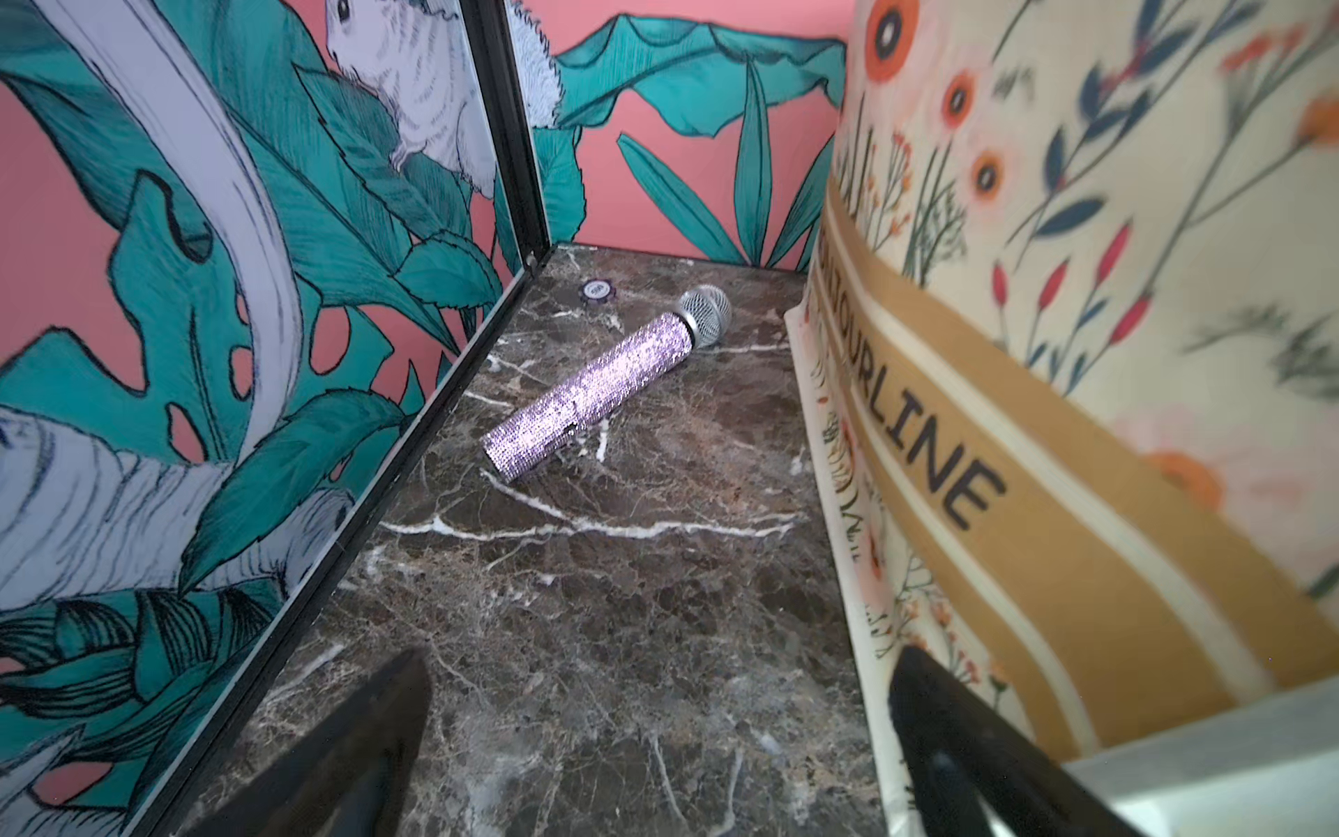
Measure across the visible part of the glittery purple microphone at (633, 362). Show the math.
Actual size ≈ 22.7 cm
Opposite edges: (491, 459), (727, 300)
Size in the image = √((727 - 491)² + (459 - 300)²) = 285 px
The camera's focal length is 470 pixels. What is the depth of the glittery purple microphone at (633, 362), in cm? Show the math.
Depth = focal length · actual size / size in the image = 470 · 22.7 / 285 = 37.4 cm
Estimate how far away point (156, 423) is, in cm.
24.1
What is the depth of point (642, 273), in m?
0.511
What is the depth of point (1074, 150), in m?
0.122
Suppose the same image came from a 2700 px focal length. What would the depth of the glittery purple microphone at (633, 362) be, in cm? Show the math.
Depth = focal length · actual size / size in the image = 2700 · 22.7 / 285 = 215.1 cm
